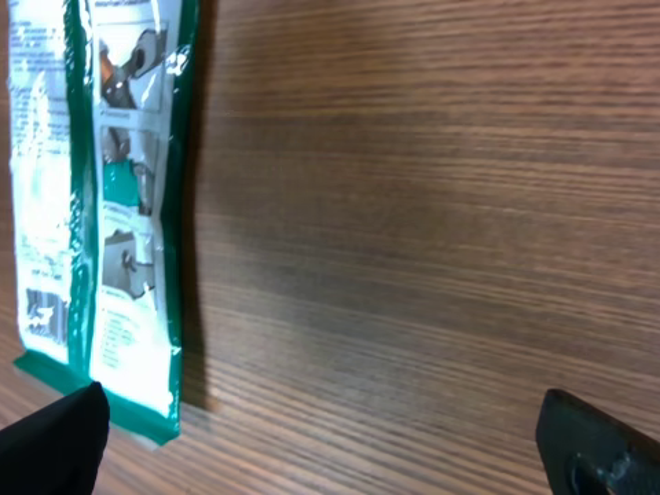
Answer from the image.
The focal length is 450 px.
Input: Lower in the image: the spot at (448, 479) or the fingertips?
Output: The spot at (448, 479)
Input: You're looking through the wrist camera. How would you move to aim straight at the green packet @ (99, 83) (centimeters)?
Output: Left by 11.1 cm and up by 5.4 cm
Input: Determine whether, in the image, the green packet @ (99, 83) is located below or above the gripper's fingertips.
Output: Above
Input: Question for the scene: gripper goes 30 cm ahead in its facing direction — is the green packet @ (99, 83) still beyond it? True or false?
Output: False
